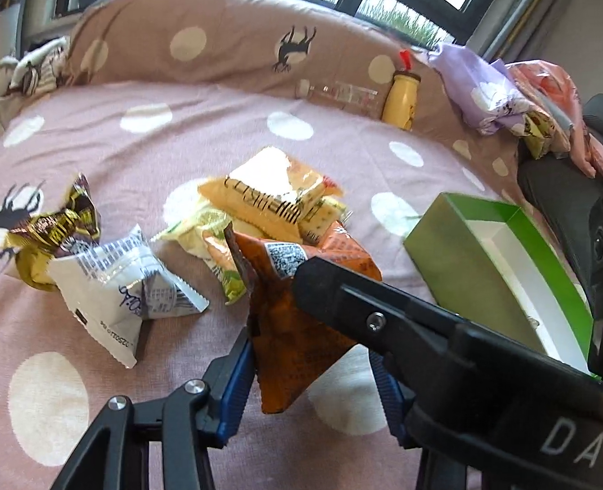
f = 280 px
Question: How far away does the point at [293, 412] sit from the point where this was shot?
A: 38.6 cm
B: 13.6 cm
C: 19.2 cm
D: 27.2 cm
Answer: B: 13.6 cm

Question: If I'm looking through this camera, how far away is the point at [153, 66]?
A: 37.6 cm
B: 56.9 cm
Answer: A: 37.6 cm

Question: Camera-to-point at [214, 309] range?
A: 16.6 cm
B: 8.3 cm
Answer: A: 16.6 cm

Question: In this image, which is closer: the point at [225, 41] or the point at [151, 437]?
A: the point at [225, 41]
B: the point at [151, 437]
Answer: B: the point at [151, 437]

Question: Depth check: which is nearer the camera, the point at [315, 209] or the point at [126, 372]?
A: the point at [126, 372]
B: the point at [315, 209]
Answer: A: the point at [126, 372]

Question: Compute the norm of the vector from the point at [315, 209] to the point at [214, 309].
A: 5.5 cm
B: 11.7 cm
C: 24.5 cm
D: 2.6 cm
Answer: B: 11.7 cm

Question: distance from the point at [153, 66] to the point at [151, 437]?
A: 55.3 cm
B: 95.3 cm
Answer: A: 55.3 cm

